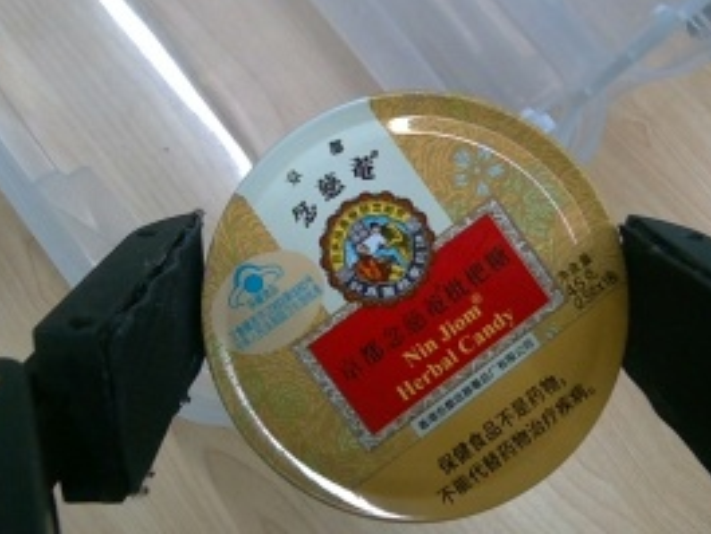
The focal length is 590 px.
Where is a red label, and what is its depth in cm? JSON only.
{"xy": [401, 347], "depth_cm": 8.5}
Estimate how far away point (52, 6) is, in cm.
28.9
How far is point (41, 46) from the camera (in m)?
0.28
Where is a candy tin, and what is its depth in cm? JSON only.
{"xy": [417, 299], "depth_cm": 8.5}
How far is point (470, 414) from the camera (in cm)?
8.5
